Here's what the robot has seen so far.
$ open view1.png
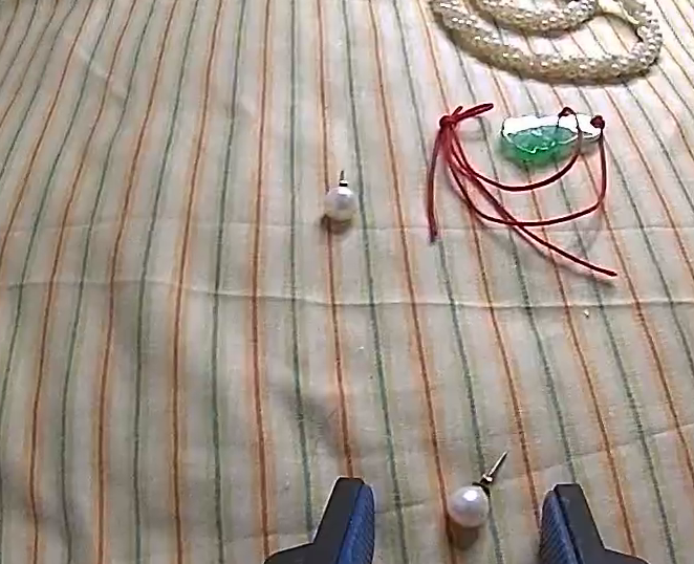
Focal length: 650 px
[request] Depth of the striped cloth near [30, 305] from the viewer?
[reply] Depth: 15.3 cm.
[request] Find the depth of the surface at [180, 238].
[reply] Roughly 16.4 cm.
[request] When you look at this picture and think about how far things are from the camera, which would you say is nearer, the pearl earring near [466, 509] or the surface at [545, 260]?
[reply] I'd say the pearl earring near [466, 509].
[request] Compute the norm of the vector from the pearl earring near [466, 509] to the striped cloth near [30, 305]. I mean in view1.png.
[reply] About 11.7 cm apart.
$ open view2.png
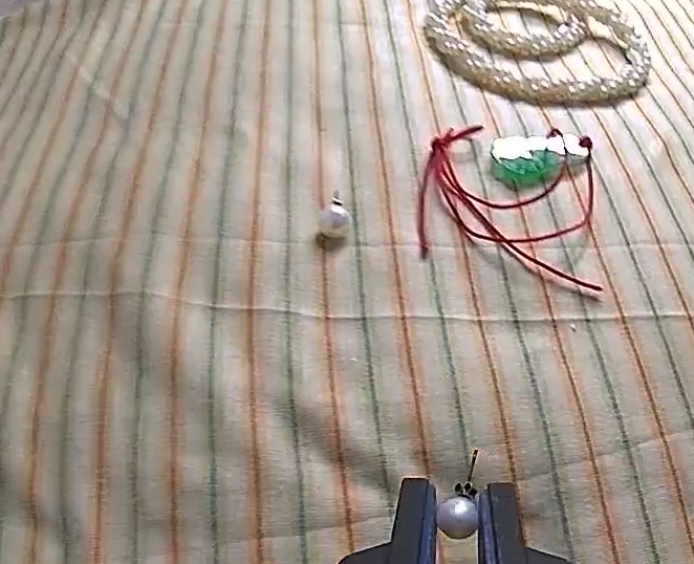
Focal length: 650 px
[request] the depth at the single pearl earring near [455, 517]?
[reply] That's 11.8 cm.
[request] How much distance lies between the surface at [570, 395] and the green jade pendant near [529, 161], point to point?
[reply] About 7.7 cm, straight-line.
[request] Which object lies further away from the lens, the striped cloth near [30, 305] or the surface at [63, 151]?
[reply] Farther: the surface at [63, 151]
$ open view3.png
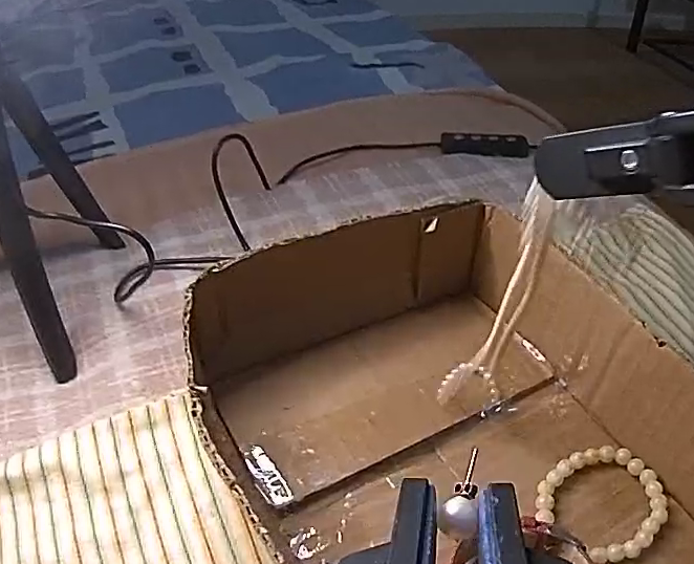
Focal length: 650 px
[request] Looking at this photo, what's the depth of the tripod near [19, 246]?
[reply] The tripod near [19, 246] sits about 30.5 cm away.
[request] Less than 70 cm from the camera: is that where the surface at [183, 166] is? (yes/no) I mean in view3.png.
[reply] yes
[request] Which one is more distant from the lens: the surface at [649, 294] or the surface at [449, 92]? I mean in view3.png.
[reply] The surface at [449, 92] is further.
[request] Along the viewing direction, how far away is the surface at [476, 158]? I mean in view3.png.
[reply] Roughly 49.3 cm from the viewpoint.
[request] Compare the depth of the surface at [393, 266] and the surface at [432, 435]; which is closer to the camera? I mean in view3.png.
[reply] I'd say the surface at [432, 435].
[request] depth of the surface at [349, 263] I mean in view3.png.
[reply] Estimated at 31.4 cm.
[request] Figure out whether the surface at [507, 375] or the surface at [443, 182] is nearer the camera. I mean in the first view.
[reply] The nearer one is the surface at [507, 375].
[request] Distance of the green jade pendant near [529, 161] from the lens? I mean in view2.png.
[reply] Roughly 18.6 cm from the viewpoint.
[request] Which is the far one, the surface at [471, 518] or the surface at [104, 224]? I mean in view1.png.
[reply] Looks like the surface at [104, 224].
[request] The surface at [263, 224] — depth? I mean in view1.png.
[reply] The surface at [263, 224] sits about 16.6 cm away.
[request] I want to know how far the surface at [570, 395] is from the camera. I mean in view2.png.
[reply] Around 14.3 cm.
